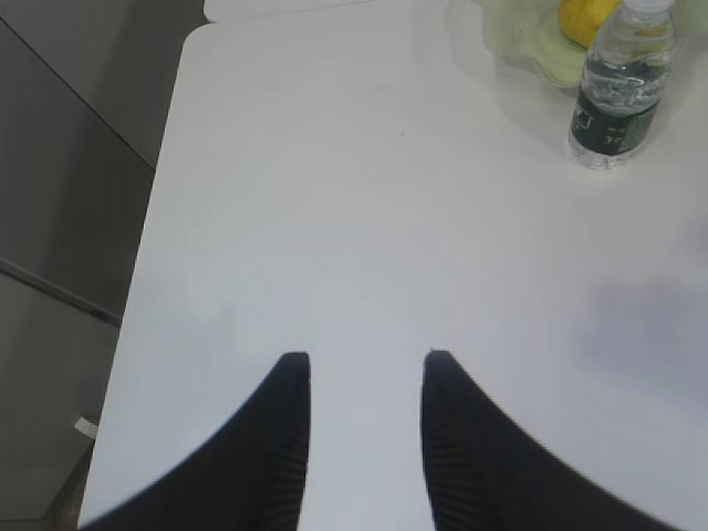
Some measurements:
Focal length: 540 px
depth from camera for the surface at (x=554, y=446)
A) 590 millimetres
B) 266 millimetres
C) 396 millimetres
C
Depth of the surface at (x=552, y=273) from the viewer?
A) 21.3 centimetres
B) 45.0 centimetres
B
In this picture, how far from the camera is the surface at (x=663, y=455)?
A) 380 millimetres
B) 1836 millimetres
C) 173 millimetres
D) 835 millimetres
A
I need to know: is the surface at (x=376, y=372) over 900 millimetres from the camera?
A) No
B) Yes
A
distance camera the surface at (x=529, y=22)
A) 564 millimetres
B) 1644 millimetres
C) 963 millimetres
A
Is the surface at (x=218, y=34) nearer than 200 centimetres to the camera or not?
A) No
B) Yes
B
